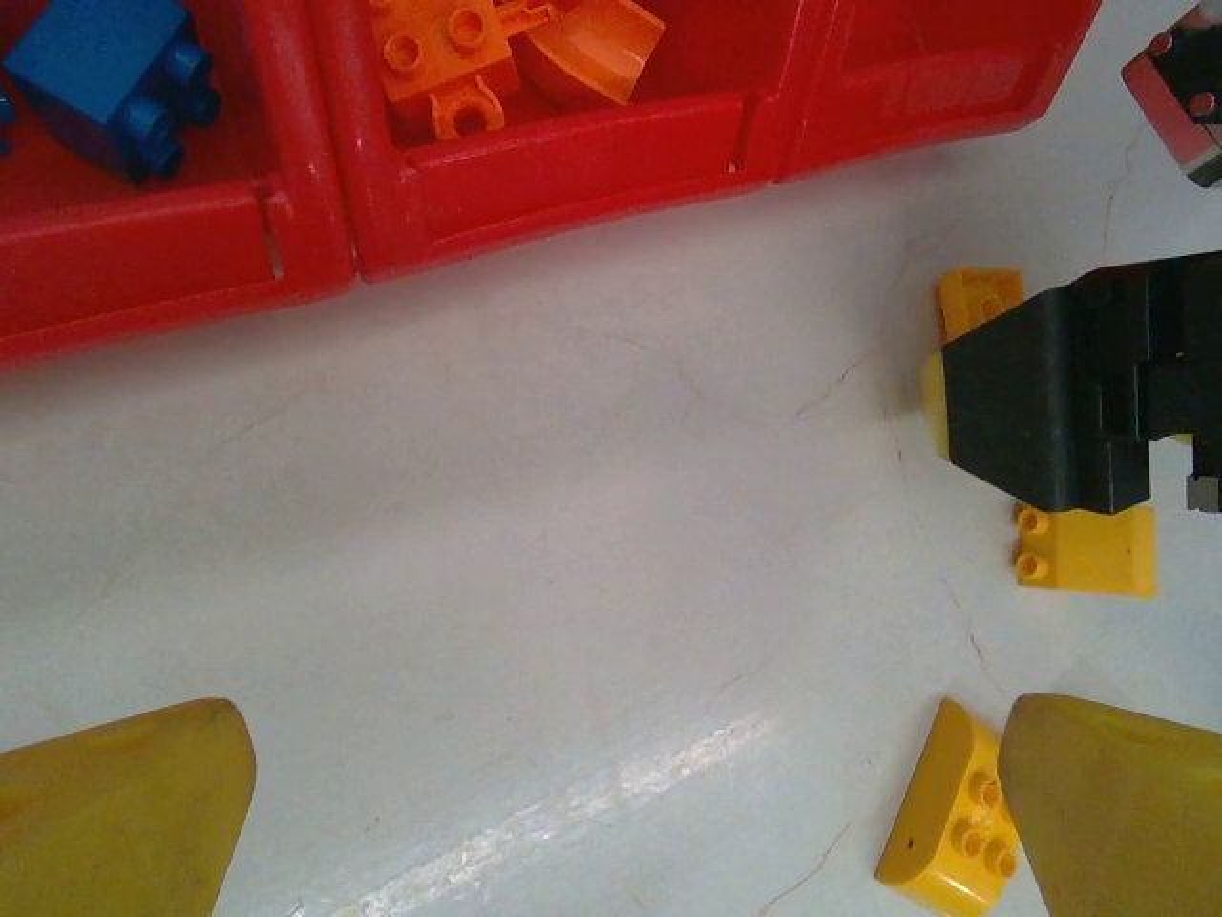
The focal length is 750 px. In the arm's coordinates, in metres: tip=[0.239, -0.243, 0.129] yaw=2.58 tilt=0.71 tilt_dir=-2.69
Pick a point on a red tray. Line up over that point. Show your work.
Red tray: at (760, 90)
Going straight down, the gripper lands at: (446, 647)
Gap right in the image ≈ 0.065 m
Gap up in the image ≈ 0.140 m
Image right, in the arm's axes = (cos(yaw), sin(yaw)) = (cos(2.58), sin(2.58)) = (-0.846, 0.533)
Image up, in the arm's axes = (-sin(yaw), cos(yaw)) = (-0.533, -0.846)
Move = gap right × image right + gap up × image up = 0.065 × (-0.846, 0.533) + 0.140 × (-0.533, -0.846) = (-0.130, -0.084) m
New position = tip + move = (0.239, -0.243) + (-0.130, -0.084) = (0.109, -0.327) m
Distance to move = √((-0.130)² + (-0.084)²) = 0.155 m
Lined up before moving (within 0.02 m)? 0.155 ≥ 0.02, so no
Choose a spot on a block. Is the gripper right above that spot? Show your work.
Block: at (951, 845)
Going straight down, the gripper lands at: (446, 647)
Gap right in the image ≈ 0.151 m
Gap up in the image ≈ -0.066 m
Image right, in the arm's axes = (cos(yaw), sin(yaw)) = (cos(2.58), sin(2.58)) = (-0.846, 0.533)
Image up, in the arm's axes = (-sin(yaw), cos(yaw)) = (-0.533, -0.846)
Move = gap right × image right + gap up × image up = 0.151 × (-0.846, 0.533) + (-0.066) × (-0.533, -0.846) = (-0.093, 0.136) m
New position = tip + move = (0.239, -0.243) + (-0.093, 0.136) = (0.146, -0.107) m
Distance to move = √((-0.093)² + 0.136²) = 0.165 m
Lined up (within 0.02 m)? 0.165 ≥ 0.02, so no
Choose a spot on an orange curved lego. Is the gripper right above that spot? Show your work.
Orange curved lego: at (583, 58)
Going straight down, the gripper lands at: (446, 647)
Gap right in the image ≈ 0.028 m
Gap up in the image ≈ 0.158 m
Image right, in the arm's axes = (cos(yaw), sin(yaw)) = (cos(2.58), sin(2.58)) = (-0.846, 0.533)
Image up, in the arm's axes = (-sin(yaw), cos(yaw)) = (-0.533, -0.846)
Move = gap right × image right + gap up × image up = 0.028 × (-0.846, 0.533) + 0.158 × (-0.533, -0.846) = (-0.108, -0.119) m
New position = tip + move = (0.239, -0.243) + (-0.108, -0.119) = (0.131, -0.362) m
Distance to move = √((-0.108)² + (-0.119)²) = 0.161 m
Lined up (within 0.02 m)? 0.161 ≥ 0.02, so no
